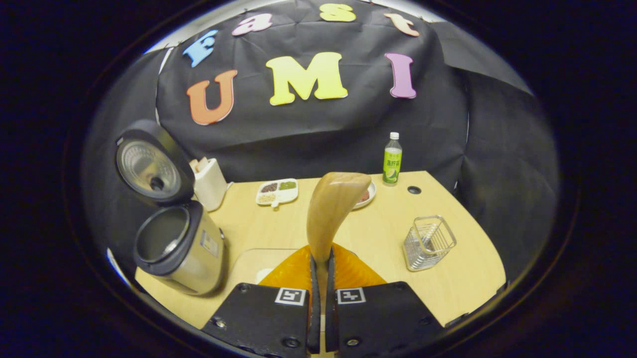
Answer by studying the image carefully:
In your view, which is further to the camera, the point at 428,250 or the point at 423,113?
the point at 423,113

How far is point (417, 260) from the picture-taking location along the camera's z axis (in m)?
0.240

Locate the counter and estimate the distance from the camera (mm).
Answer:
[377, 233], 378 mm

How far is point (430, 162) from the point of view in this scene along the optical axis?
77.5 cm

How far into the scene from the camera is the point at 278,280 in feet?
0.261

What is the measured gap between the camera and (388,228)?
386 millimetres

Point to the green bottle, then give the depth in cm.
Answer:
(391, 159), 51.0 cm

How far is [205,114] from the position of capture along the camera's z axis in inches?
22.29

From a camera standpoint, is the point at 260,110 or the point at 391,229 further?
the point at 260,110

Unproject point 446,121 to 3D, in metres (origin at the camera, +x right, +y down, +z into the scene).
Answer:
(0.728, -0.399, 0.633)

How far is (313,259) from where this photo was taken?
4.39 inches

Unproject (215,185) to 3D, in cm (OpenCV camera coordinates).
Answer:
(-40.3, 1.3, 52.5)

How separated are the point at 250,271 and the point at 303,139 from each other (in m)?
0.644

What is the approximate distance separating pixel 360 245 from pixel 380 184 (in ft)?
1.024

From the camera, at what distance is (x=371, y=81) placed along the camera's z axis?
584mm

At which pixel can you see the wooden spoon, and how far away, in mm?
(331,212), 93 mm

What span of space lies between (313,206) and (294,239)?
33.8cm

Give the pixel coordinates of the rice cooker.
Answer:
(177, 243)

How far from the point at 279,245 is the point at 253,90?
2.431 ft

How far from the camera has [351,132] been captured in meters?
0.723
